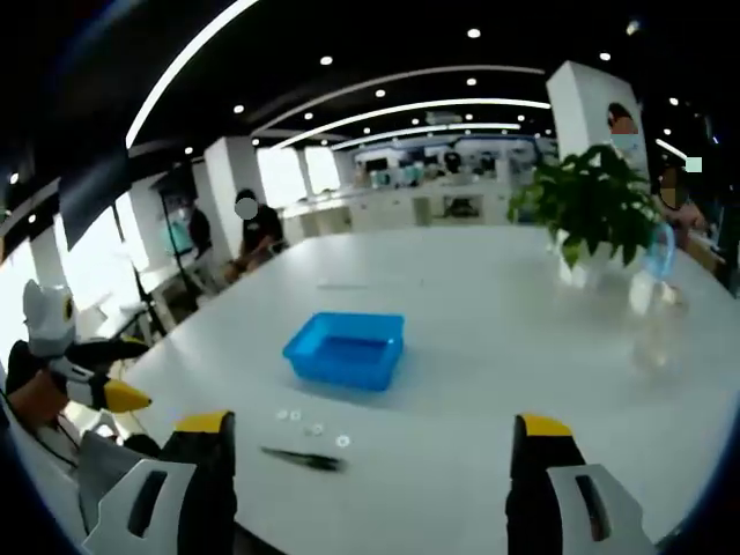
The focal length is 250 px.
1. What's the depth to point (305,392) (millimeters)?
338
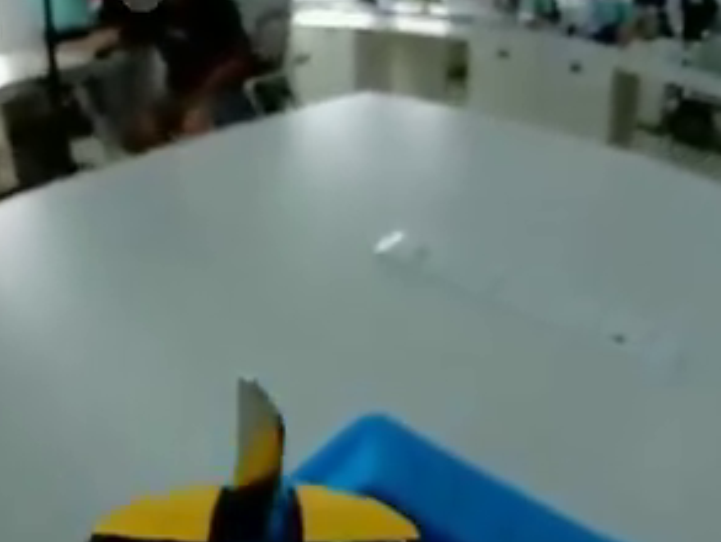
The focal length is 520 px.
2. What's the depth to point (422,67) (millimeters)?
3173
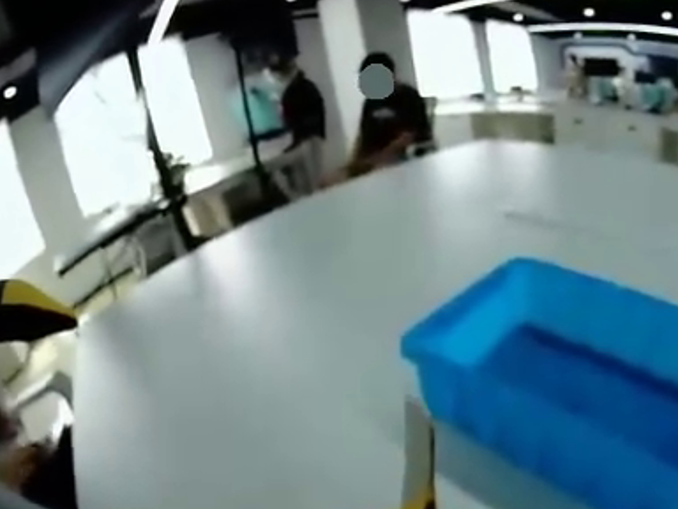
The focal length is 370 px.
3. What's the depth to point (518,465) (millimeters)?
148
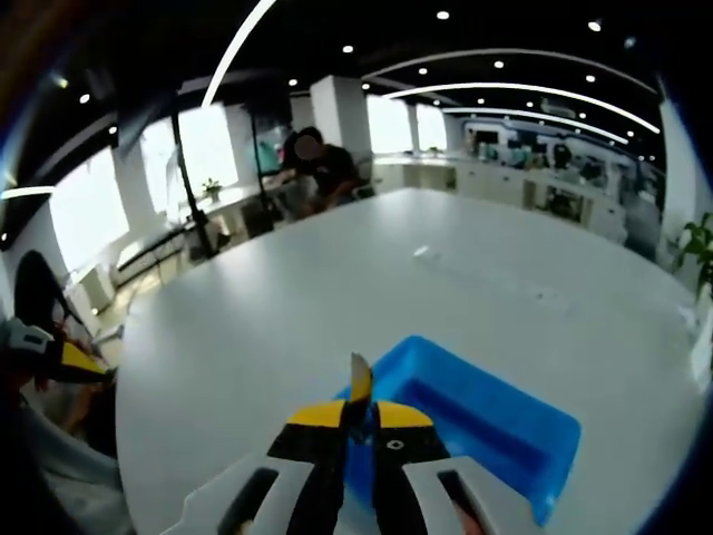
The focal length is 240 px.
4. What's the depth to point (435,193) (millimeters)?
876
